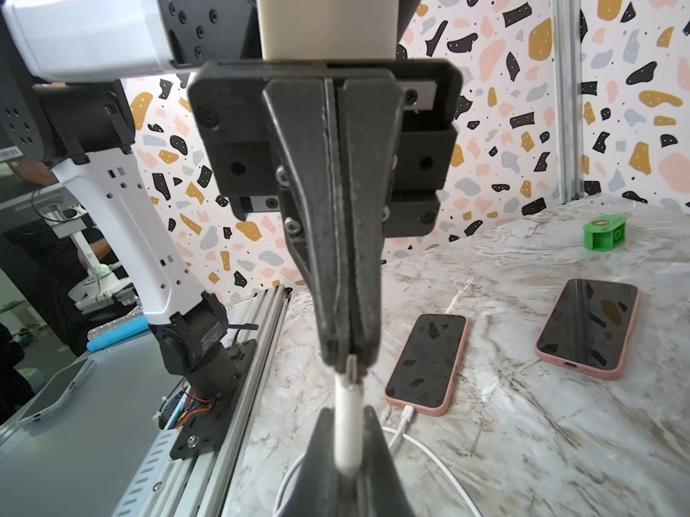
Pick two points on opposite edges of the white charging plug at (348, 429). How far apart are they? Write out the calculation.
True span: about 2.7 cm
Edge pixels: (348, 477), (349, 354)
Apparent span = sqrt((349 - 348)^2 + (477 - 354)^2) = 123 px
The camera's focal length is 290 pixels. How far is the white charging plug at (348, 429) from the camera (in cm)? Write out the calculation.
Depth = focal length * true span / apparent span = 290 * 2.7 / 123 = 6.4 cm
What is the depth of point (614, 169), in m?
0.57
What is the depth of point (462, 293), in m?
0.47
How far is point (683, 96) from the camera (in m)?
0.43
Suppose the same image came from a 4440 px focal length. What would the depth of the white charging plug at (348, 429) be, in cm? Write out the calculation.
Depth = focal length * true span / apparent span = 4440 * 2.7 / 123 = 97.5 cm
